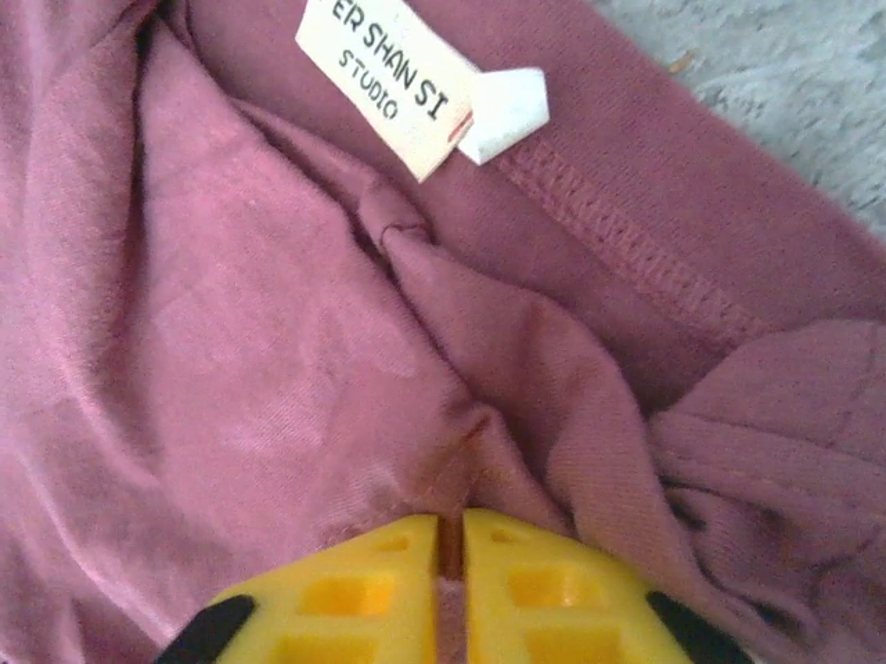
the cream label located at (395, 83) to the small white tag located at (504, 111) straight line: 22mm
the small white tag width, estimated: 11mm
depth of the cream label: 87mm
